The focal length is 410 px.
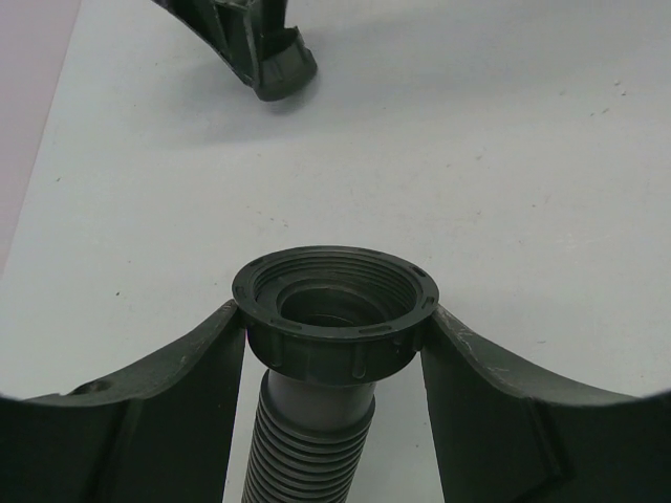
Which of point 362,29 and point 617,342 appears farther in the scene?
point 362,29

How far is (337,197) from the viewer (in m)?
0.309

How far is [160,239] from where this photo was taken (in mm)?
385

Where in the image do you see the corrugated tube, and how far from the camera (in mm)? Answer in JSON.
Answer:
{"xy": [328, 363], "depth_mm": 111}

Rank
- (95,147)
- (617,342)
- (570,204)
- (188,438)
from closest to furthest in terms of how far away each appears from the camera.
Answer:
(188,438) < (617,342) < (570,204) < (95,147)

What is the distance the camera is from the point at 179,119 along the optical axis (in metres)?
0.416

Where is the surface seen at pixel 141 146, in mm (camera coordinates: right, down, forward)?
(-208, -116, 436)

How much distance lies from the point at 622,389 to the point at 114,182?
47.5 cm

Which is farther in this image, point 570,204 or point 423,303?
point 570,204

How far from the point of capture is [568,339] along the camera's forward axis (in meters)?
0.223

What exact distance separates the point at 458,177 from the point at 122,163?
1.182 feet

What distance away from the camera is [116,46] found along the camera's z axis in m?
0.507

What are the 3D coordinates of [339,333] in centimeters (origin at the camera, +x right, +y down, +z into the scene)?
(0.1, 2.1, 11.0)

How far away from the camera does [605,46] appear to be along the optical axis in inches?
10.04

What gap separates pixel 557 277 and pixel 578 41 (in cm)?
15.8

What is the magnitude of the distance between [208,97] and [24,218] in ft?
0.984

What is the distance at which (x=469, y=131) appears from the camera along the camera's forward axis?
0.281 m

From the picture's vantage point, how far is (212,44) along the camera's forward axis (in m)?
0.309
